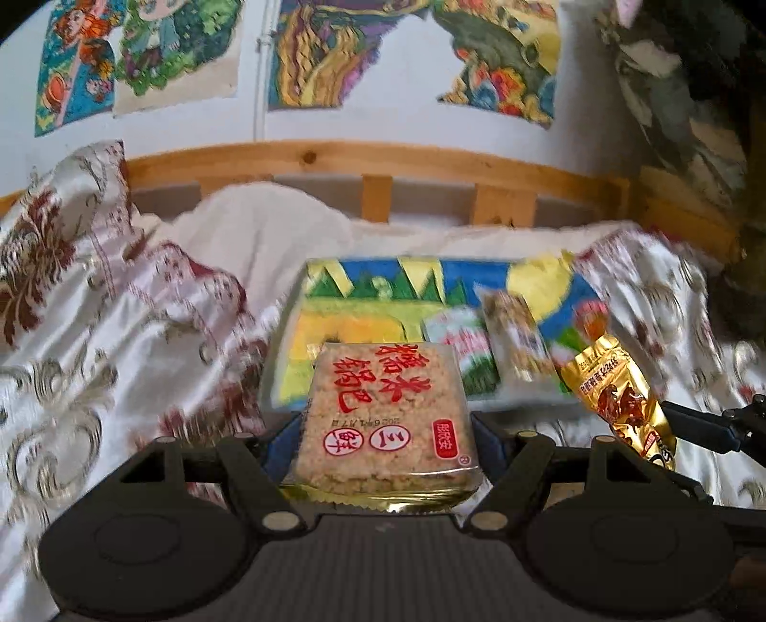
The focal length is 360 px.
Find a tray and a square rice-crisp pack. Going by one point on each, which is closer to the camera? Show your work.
Tray: pixel (283, 354), depth ~ 32.4 cm
Square rice-crisp pack: pixel (390, 421), depth ~ 14.1 cm
Compare the depths: 14.1 < 32.4
Closer to the camera: square rice-crisp pack
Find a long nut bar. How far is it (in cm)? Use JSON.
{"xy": [515, 335], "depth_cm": 28.3}
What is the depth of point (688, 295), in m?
0.342
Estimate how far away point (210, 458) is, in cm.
8.4
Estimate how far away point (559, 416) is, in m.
0.262
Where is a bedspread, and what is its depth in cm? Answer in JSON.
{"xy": [110, 335], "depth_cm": 25.9}
